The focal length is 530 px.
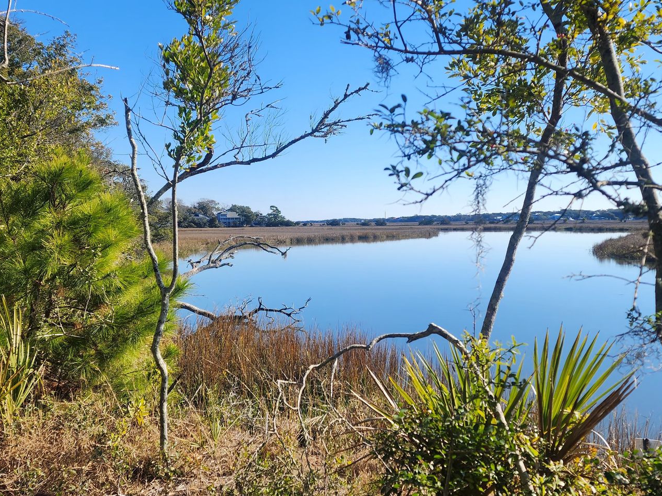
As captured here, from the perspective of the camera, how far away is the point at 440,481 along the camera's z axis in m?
2.00

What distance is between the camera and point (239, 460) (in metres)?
2.95

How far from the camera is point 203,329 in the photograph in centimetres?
632

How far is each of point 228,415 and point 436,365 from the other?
302 cm

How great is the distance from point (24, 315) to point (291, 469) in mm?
2733

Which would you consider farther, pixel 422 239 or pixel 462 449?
pixel 422 239

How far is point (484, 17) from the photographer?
2.01 meters

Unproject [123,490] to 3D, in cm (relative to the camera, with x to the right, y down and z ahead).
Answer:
(-109, 128, 285)

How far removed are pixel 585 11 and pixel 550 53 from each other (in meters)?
0.66

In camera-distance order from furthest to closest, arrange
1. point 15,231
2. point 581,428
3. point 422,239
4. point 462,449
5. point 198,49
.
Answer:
1. point 422,239
2. point 15,231
3. point 198,49
4. point 581,428
5. point 462,449

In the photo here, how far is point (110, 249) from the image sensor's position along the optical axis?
4237mm

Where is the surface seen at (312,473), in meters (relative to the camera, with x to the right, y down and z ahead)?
(-0.08, 1.03, 2.44)

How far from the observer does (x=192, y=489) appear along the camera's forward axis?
2817mm

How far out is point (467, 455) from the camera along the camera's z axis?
1.98 metres

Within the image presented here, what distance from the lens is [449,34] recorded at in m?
1.99

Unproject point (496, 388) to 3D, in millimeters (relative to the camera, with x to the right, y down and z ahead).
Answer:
(644, 549, 2055)

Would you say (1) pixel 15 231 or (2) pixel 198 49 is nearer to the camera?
(2) pixel 198 49

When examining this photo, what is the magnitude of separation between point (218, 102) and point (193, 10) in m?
0.48

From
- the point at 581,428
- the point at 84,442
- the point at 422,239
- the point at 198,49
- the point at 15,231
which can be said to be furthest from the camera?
the point at 422,239

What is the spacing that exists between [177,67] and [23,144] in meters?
4.16

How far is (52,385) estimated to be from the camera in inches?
173

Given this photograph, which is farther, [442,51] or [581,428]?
[581,428]

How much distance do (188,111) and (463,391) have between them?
1.95 metres
